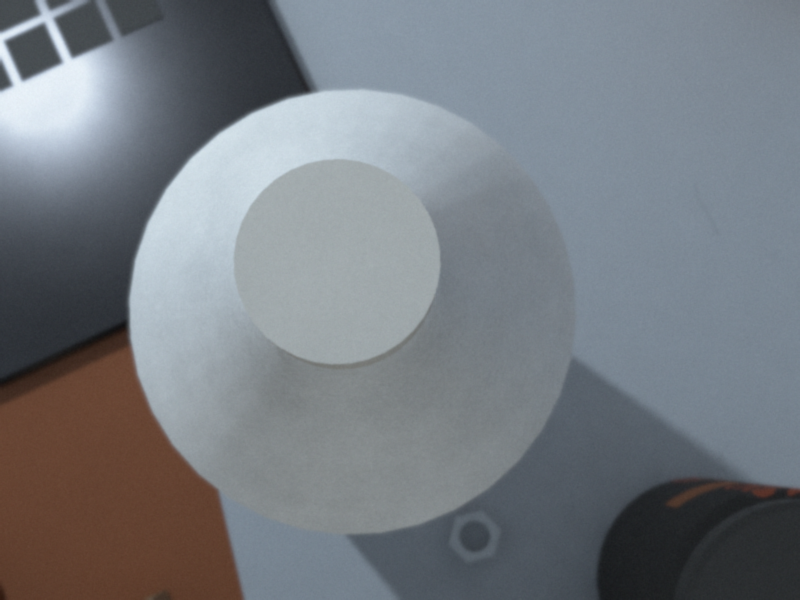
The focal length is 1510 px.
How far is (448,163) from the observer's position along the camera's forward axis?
0.273 metres

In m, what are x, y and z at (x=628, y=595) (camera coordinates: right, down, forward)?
(0.067, 0.087, 0.444)

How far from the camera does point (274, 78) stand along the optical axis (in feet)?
1.722

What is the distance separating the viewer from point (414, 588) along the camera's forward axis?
1.708 ft

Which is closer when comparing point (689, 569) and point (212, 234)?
point (212, 234)

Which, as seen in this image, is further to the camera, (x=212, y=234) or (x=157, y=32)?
(x=157, y=32)

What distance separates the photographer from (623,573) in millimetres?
458

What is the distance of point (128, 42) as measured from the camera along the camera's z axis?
20.71 inches

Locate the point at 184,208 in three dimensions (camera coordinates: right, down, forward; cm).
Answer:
(-4.0, -1.7, 28.3)

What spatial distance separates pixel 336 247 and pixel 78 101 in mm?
328

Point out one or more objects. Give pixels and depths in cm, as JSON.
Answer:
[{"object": "bottle", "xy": [352, 311], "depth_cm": 21.7}]

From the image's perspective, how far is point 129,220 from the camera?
20.48 inches

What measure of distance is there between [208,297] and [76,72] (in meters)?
0.290

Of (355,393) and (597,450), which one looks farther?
(597,450)

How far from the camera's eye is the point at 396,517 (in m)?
0.288

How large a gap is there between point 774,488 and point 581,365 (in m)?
0.136

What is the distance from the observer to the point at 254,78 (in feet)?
1.722

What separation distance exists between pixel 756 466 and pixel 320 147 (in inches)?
12.06
